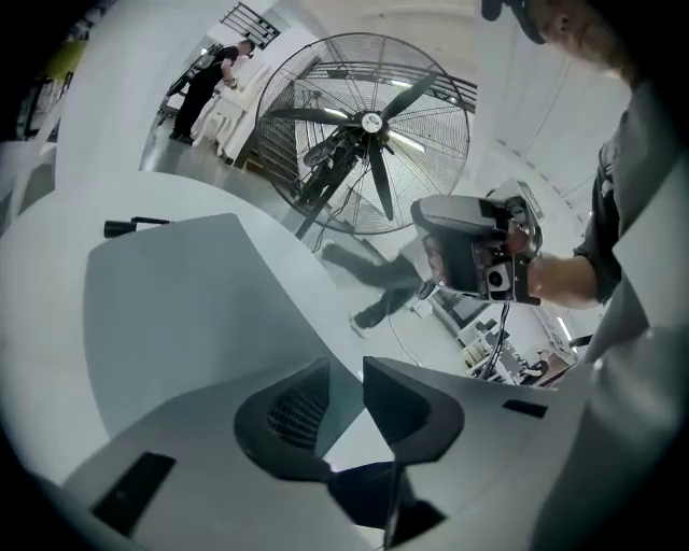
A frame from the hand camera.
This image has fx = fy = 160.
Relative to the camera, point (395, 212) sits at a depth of 23.6 inches.
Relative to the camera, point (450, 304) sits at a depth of 158.2 inches.
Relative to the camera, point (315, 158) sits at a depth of 20.5 inches.
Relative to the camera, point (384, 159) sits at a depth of 19.8 inches.
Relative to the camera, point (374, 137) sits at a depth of 17.9 inches.
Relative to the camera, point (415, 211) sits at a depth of 5.4 inches.
